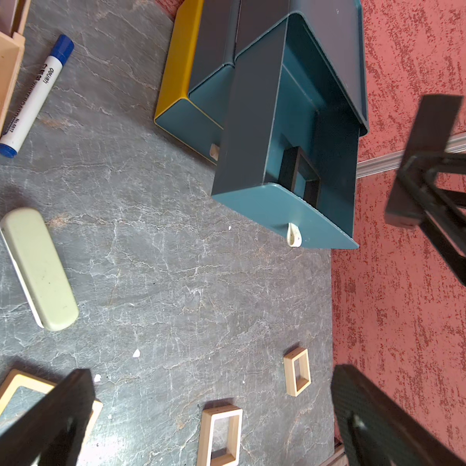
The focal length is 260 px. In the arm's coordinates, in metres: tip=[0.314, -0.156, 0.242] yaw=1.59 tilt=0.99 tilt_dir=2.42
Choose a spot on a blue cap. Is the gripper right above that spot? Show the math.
Blue cap: pixel (61, 51)
Spot straight below the gripper: (54, 326)
Offset right in the image ≈ -0.013 m (measured in the arm's xy plane; from this camera angle, the point appears right of the landing spot)
Offset up in the image ≈ 0.265 m
Image right, in the arm's axes = (cos(yaw), sin(yaw)) = (cos(1.59), sin(1.59)) = (-0.019, 1.000)
Image up, in the arm's axes = (-sin(yaw), cos(yaw)) = (-1.000, -0.019)
Move = offset right × image right + offset up × image up = -0.013 × (-0.019, 1.000) + 0.265 × (-1.000, -0.019) = (-0.265, -0.018) m
Target = tip + move = (0.314, -0.156) + (-0.265, -0.018) = (0.049, -0.174) m
Distance to move = √((-0.265)² + (-0.018)²) = 0.266 m
Lined up (within 0.02 m)? 0.266 ≥ 0.02, so no
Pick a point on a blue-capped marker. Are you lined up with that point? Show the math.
Blue-capped marker: pixel (30, 105)
Spot straight below the gripper: (54, 326)
Offset right in the image ≈ -0.033 m
Offset up in the image ≈ 0.194 m
Image right, in the arm's axes = (cos(yaw), sin(yaw)) = (cos(1.59), sin(1.59)) = (-0.019, 1.000)
Image up, in the arm's axes = (-sin(yaw), cos(yaw)) = (-1.000, -0.019)
Move = offset right × image right + offset up × image up = -0.033 × (-0.019, 1.000) + 0.194 × (-1.000, -0.019) = (-0.193, -0.037) m
Target = tip + move = (0.314, -0.156) + (-0.193, -0.037) = (0.121, -0.193) m
Distance to move = √((-0.193)² + (-0.037)²) = 0.197 m
Lined up (within 0.02 m)? 0.197 ≥ 0.02, so no
